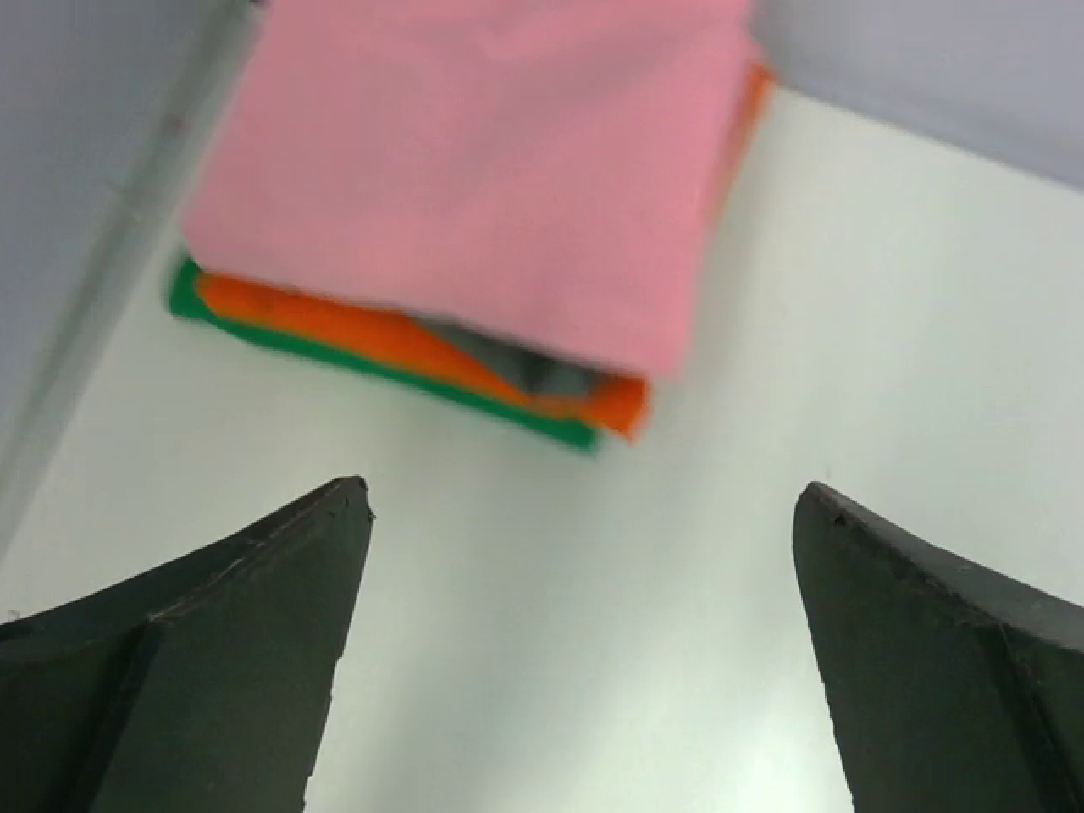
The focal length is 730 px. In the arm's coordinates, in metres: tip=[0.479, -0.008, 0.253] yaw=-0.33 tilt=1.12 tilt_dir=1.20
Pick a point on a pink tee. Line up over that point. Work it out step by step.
Pink tee: pixel (470, 170)
Going straight down, the gripper lands at: (535, 554)
Gap right in the image ≈ -0.035 m
Gap up in the image ≈ 0.164 m
Image right, in the arm's axes = (cos(yaw), sin(yaw)) = (cos(-0.33), sin(-0.33)) = (0.946, -0.324)
Image up, in the arm's axes = (-sin(yaw), cos(yaw)) = (0.324, 0.946)
Move = gap right × image right + gap up × image up = -0.035 × (0.946, -0.324) + 0.164 × (0.324, 0.946) = (0.020, 0.166) m
New position = tip + move = (0.479, -0.008) + (0.020, 0.166) = (0.499, 0.158) m
Distance to move = √(0.020² + 0.166²) = 0.167 m
Lined up before the move (within 0.02 m)? 0.167 ≥ 0.02, so no
